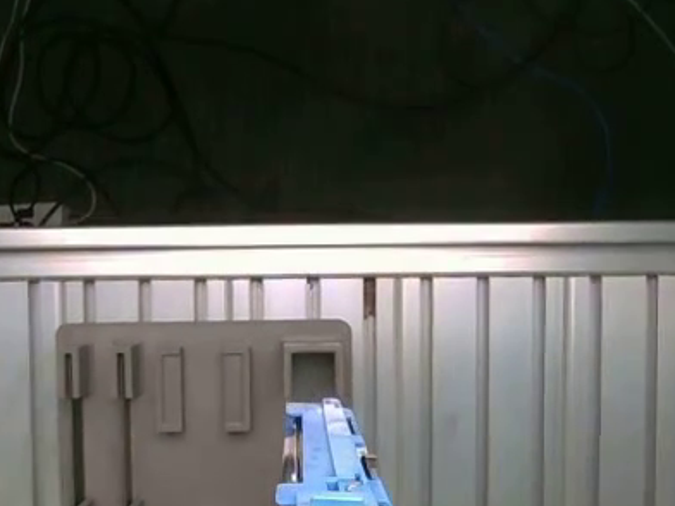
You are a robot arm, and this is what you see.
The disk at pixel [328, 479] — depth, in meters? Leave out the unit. 0.165
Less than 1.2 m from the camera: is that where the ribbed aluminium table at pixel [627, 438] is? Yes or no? Yes
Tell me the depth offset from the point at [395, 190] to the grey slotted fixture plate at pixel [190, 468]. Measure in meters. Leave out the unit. -0.875
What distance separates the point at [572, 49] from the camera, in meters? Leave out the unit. 1.362
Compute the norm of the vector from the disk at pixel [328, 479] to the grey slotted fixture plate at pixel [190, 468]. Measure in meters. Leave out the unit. 0.327
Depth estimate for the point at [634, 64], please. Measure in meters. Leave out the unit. 1.370
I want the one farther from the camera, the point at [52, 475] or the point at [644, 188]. point at [644, 188]
